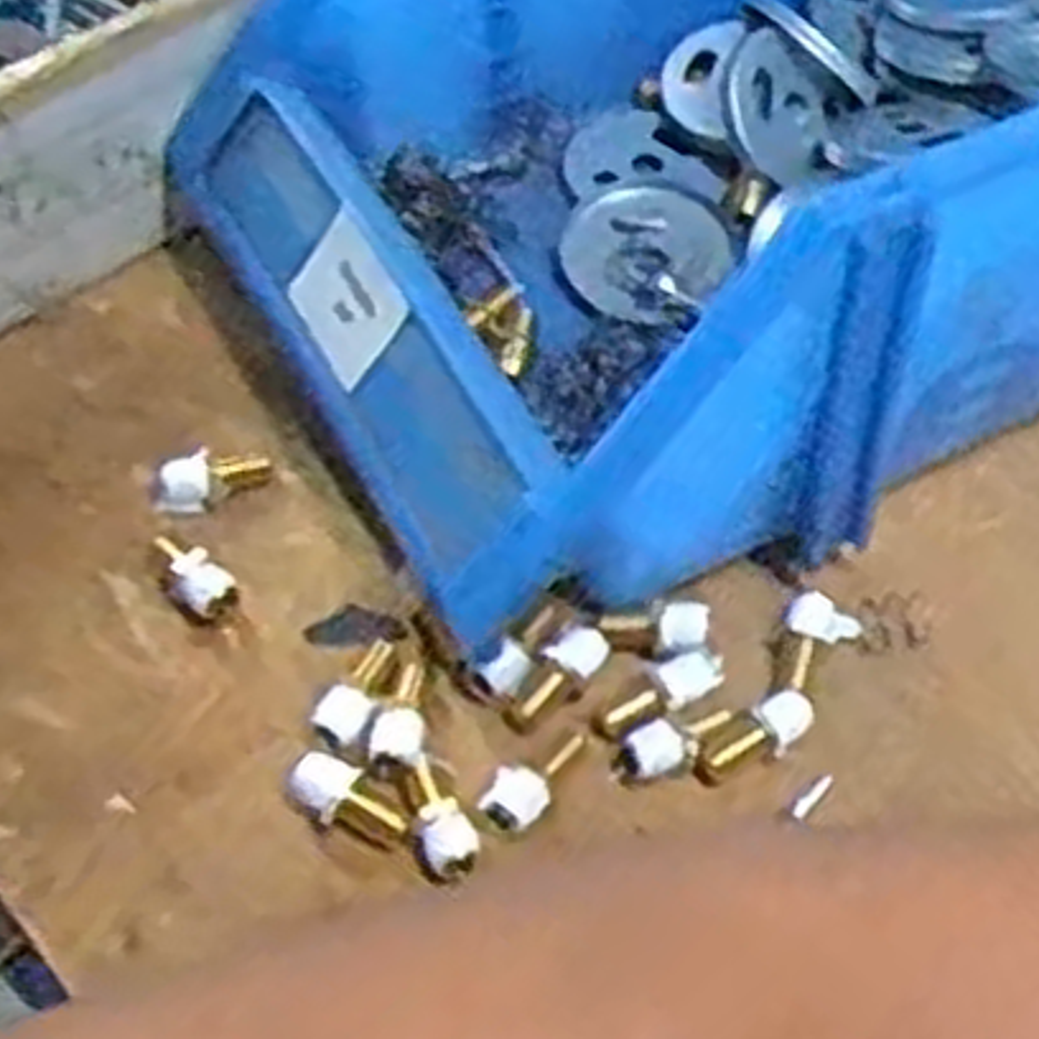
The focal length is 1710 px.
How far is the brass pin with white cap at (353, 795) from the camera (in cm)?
38.7
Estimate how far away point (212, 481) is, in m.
0.44
